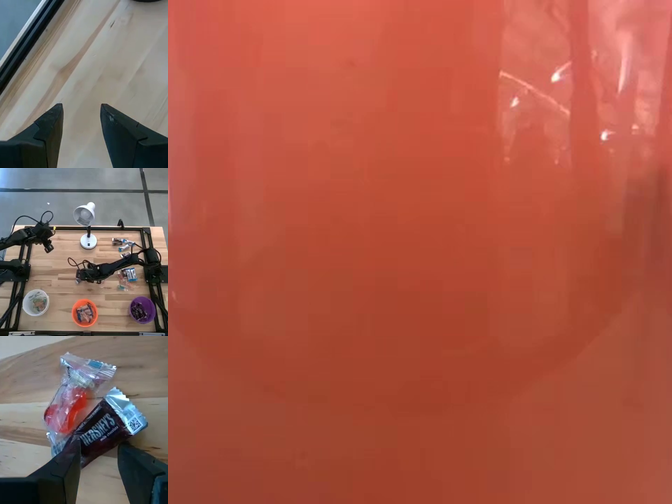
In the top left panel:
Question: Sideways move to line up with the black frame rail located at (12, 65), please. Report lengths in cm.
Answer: To be in line with the black frame rail located at (12, 65), the fingertips should slide 11.5 cm left.

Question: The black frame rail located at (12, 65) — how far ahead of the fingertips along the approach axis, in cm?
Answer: The forward offset of the black frame rail located at (12, 65) from the gripper's fingertips along the gripper's pointing direction is 17.6 cm.

